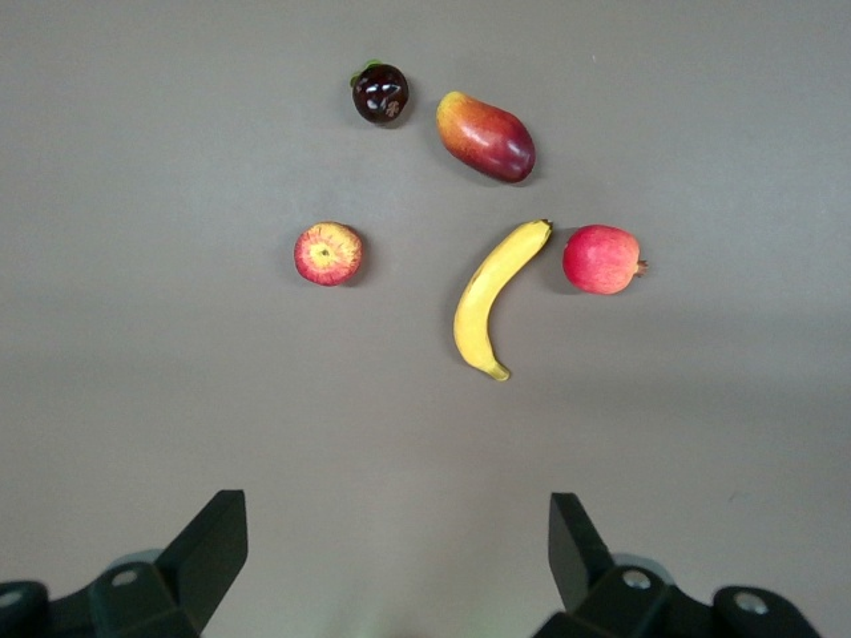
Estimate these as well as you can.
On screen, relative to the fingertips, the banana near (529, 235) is higher.
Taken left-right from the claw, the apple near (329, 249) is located 10 cm to the left.
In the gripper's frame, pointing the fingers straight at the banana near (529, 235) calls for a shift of 12 cm to the right and 12 cm up.
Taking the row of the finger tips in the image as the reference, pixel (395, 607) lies below it.
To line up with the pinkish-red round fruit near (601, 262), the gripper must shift right.
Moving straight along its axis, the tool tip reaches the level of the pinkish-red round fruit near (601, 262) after 37 cm.
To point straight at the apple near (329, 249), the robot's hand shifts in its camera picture up.
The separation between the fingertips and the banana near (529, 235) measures 45 cm.
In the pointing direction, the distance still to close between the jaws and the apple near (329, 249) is 40 cm.
